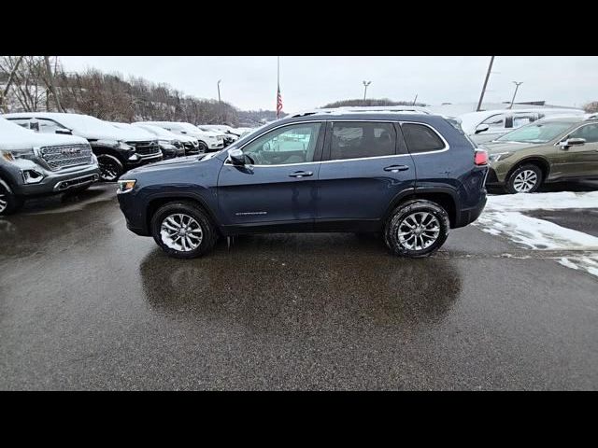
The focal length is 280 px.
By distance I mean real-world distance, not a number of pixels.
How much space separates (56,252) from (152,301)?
7.38ft

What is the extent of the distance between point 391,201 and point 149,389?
299 centimetres

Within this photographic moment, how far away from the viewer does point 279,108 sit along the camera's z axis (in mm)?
16656

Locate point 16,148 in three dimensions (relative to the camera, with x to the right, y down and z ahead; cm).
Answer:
(-528, -140, 514)

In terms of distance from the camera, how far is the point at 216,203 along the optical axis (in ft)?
11.1

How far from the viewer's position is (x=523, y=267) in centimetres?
335

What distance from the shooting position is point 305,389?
72.1 inches

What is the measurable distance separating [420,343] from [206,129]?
20.9 metres

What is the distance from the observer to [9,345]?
2207 millimetres

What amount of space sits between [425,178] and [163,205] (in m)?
3.31

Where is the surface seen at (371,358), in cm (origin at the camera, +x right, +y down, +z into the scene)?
(54, 101, 207)

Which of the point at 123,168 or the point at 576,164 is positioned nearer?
the point at 576,164

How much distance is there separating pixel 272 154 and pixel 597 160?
7.62 meters

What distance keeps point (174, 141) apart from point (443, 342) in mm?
12345

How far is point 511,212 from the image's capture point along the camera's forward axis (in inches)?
207

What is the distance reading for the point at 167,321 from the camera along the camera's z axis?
2498 mm

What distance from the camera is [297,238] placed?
4.30 metres

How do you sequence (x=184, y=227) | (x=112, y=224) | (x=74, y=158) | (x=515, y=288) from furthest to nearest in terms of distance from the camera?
1. (x=74, y=158)
2. (x=112, y=224)
3. (x=184, y=227)
4. (x=515, y=288)

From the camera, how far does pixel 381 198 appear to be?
339 centimetres

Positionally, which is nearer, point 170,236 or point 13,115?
point 170,236

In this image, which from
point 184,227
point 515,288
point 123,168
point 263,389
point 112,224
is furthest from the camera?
point 123,168

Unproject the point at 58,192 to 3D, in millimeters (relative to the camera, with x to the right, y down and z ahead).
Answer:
(-4782, -622, 5473)

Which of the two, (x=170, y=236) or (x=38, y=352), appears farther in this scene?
(x=170, y=236)
